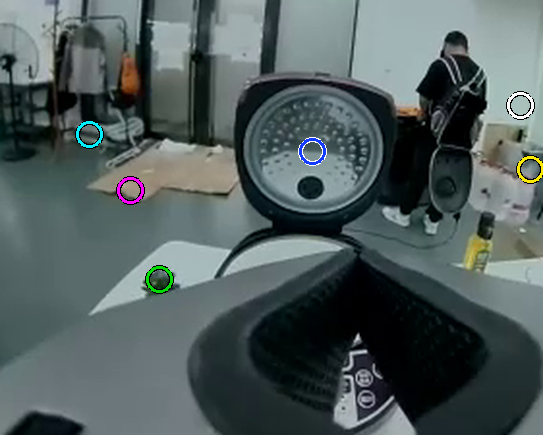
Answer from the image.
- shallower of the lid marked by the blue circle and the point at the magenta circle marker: lid marked by the blue circle
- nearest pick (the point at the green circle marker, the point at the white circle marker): point at the green circle marker
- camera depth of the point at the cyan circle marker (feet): 11.5
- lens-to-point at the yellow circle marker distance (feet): 7.5
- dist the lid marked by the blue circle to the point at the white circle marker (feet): 11.7
